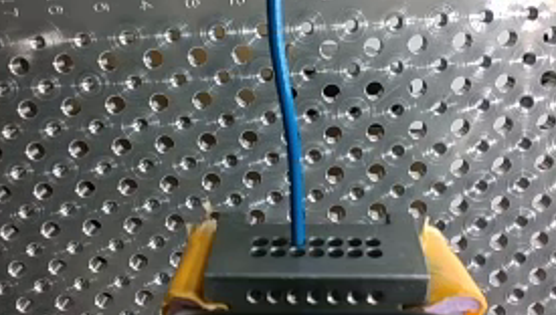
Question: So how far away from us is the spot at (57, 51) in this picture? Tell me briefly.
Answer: Estimated at 27.9 cm.

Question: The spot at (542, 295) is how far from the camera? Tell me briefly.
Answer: 30.7 cm.

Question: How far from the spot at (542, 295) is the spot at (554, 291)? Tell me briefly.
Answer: Close to 0.8 cm.

